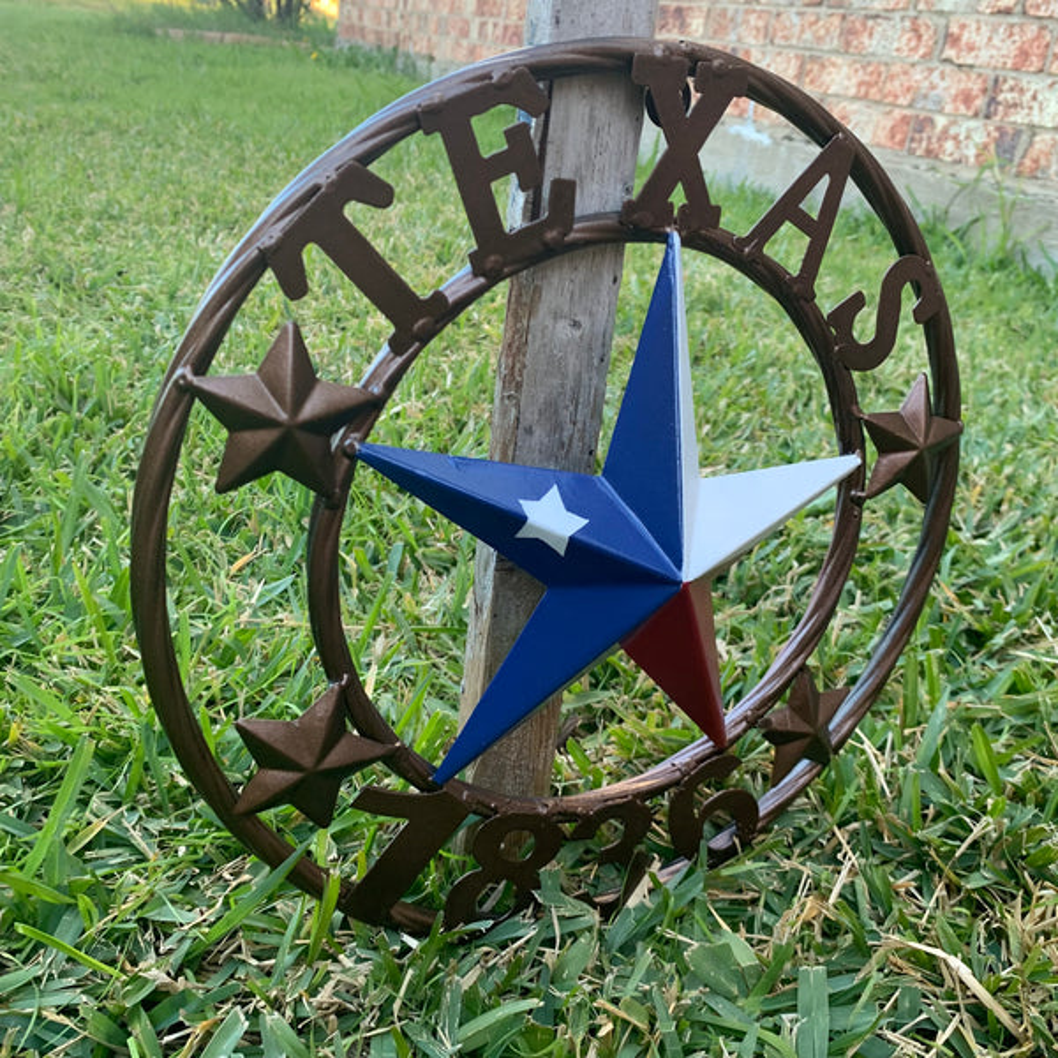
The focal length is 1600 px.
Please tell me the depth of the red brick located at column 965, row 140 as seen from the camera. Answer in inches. The red brick located at column 965, row 140 sits about 106.1 in away.
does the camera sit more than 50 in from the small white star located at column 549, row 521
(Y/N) N
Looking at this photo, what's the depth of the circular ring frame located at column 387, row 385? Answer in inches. 36.6 in from the camera.
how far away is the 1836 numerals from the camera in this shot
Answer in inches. 42.0 in or so.
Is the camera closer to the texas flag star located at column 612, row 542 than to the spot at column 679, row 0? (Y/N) Y
